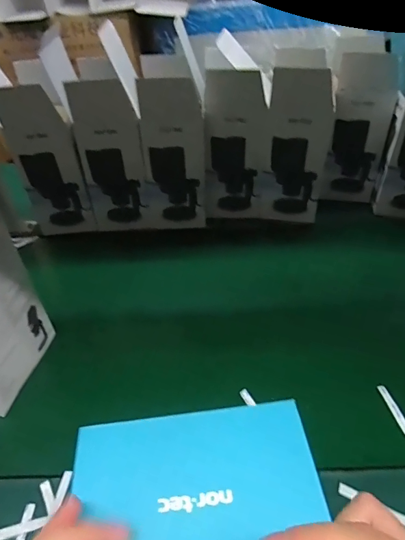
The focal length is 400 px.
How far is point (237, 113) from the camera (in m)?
0.735
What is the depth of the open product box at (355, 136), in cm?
79.7
